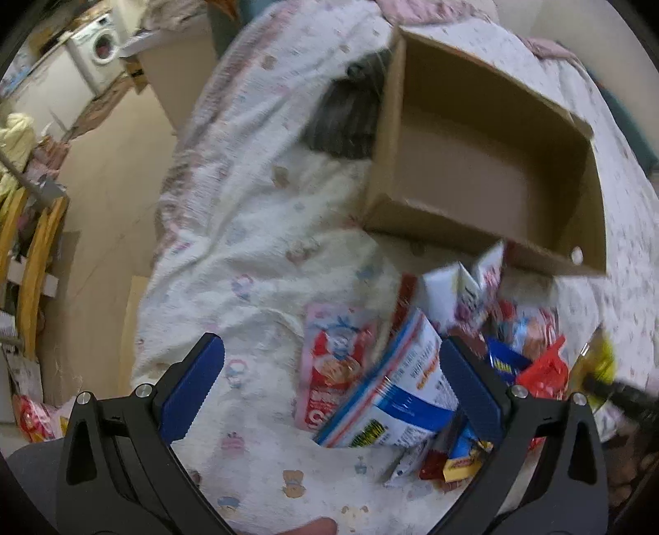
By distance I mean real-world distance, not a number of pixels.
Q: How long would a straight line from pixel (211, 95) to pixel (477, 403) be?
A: 463 millimeters
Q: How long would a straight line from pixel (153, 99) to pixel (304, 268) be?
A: 1688 millimeters
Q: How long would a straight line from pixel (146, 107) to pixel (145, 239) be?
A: 1006 millimeters
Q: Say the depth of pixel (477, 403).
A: 70 millimeters
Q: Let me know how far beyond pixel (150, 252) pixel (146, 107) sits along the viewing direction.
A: 269 millimeters
